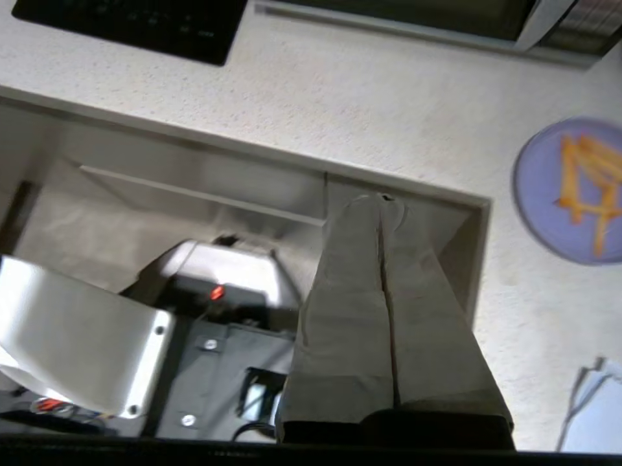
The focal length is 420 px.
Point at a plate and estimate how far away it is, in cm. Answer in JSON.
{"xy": [591, 191], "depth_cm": 55.4}
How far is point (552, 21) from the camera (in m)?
0.501
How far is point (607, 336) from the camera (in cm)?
51.5
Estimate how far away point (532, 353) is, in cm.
50.8
